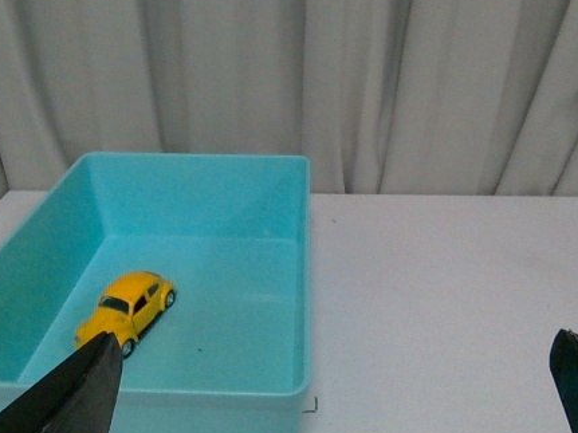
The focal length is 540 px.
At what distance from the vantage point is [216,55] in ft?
1.929

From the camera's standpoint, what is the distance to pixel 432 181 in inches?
26.15

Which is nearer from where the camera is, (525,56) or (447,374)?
(447,374)

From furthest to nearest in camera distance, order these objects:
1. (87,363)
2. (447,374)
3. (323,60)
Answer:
(323,60) → (447,374) → (87,363)

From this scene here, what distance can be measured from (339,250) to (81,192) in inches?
11.13

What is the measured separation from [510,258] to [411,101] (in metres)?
0.208

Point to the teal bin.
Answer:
(255, 181)

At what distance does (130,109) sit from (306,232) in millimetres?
297

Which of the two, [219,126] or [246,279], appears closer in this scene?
[246,279]

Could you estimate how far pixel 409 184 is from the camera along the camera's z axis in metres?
0.668

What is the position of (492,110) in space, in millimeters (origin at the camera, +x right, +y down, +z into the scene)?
(234, -122, 618)

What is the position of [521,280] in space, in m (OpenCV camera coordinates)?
(0.242, 0.067, 0.559)

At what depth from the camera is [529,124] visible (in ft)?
2.074

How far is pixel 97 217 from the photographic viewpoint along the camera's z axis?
57.3cm

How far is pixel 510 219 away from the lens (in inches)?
26.70

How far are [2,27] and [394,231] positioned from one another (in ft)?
1.614

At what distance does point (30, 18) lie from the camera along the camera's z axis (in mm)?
575

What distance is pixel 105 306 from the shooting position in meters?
0.429
